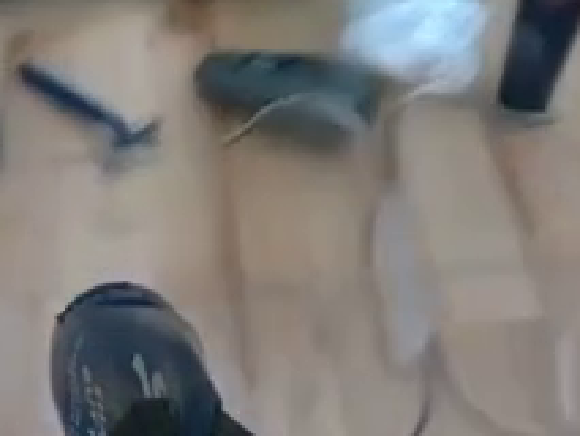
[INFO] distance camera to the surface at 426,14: 55.6 cm.
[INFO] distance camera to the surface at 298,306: 43.4 cm.
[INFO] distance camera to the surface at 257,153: 50.7 cm.
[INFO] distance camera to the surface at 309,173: 49.8 cm.
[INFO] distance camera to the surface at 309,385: 40.4 cm.
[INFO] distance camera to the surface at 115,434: 8.9 cm.
